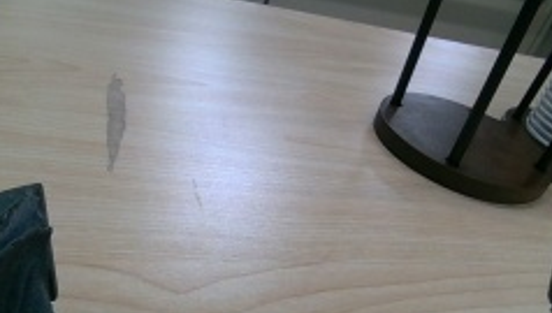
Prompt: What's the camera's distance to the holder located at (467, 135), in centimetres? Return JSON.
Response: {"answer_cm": 26.8}

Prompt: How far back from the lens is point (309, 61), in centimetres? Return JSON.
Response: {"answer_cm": 38.4}

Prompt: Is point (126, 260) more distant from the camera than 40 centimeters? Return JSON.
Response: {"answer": false}

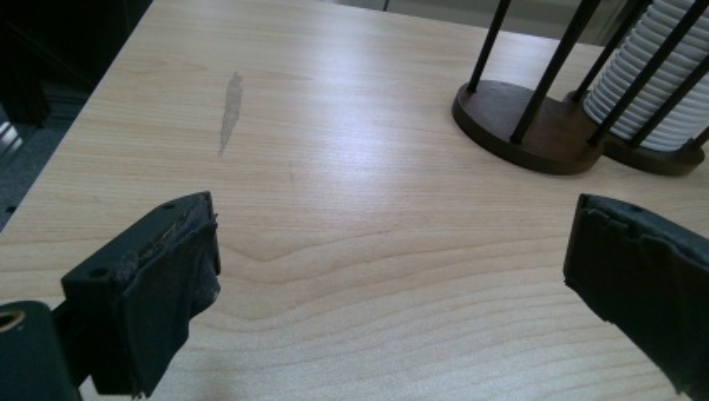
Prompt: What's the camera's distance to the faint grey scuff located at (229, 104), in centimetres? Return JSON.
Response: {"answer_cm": 21.7}

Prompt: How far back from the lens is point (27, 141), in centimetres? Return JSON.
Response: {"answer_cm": 105.8}

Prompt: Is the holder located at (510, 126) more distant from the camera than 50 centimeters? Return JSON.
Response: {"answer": false}

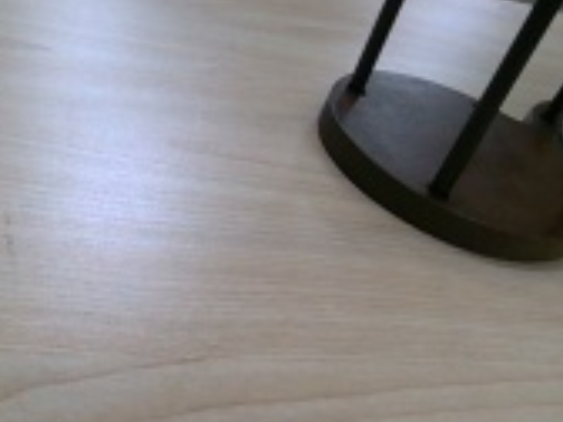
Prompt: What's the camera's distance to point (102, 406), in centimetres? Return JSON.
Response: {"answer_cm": 14.5}

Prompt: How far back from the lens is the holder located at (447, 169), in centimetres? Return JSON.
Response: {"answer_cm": 25.3}

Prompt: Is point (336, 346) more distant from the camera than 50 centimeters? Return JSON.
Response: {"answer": false}

